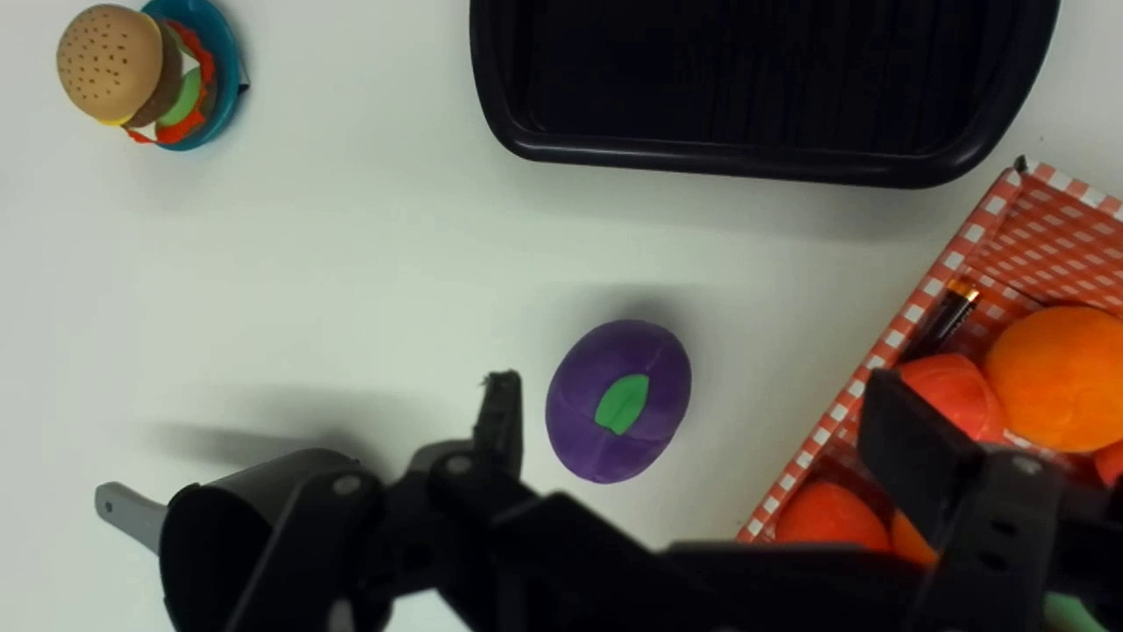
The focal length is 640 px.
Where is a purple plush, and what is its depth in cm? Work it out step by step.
Position in the image: (618, 398)
Opposite edges: (575, 474), (657, 326)
Span in pixels = √((657 − 575)² + (474 − 326)²) = 169 px
Real span ≈ 8.1 cm
Distance from the camera = focal length × real span ÷ span in pixels = 640 × 8.1 ÷ 169 = 30.7 cm
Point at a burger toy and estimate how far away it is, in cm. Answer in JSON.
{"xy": [150, 68], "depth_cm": 36.6}
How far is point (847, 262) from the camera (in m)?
0.314
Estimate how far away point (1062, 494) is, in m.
0.110
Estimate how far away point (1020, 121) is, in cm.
28.8
